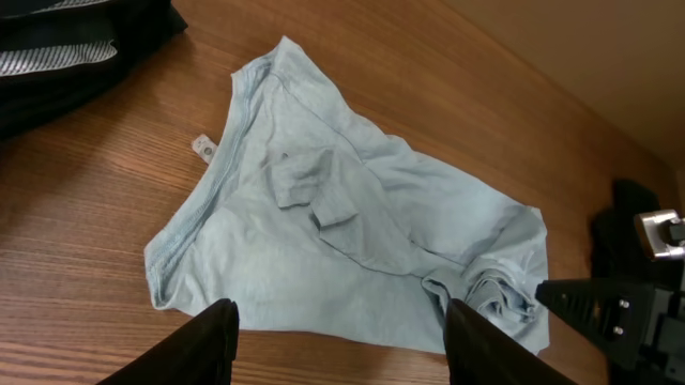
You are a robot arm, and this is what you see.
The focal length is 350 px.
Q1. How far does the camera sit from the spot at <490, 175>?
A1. The camera is 480 millimeters from the spot at <490, 175>.

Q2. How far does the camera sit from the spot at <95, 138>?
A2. The camera is 253 millimeters from the spot at <95, 138>.

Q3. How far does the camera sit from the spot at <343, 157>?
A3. The camera is 335 millimeters from the spot at <343, 157>.

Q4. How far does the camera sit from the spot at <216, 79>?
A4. The camera is 309 millimeters from the spot at <216, 79>.

